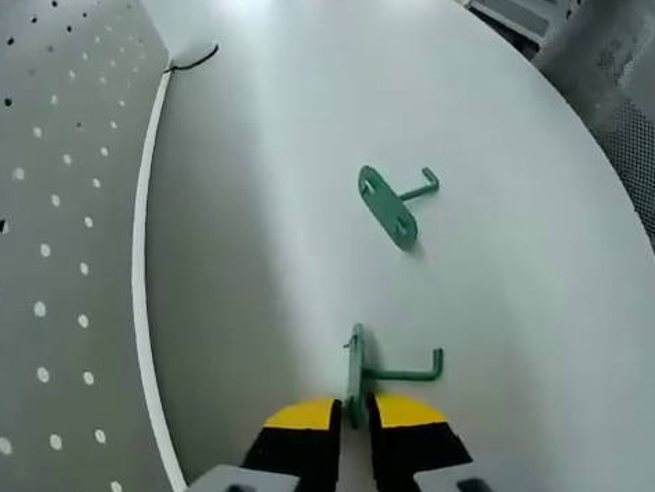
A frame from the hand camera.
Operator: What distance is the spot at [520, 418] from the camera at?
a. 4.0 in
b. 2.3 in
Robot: a.
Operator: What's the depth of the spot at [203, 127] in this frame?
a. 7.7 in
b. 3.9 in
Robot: a.
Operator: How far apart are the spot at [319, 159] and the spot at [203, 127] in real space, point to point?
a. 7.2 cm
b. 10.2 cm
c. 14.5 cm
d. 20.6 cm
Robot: b.
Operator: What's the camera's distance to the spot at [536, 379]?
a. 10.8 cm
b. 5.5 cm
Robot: a.
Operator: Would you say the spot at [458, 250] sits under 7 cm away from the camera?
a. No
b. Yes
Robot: a.
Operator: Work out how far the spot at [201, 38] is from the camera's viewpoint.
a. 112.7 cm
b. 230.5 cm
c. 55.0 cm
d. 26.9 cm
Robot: d.
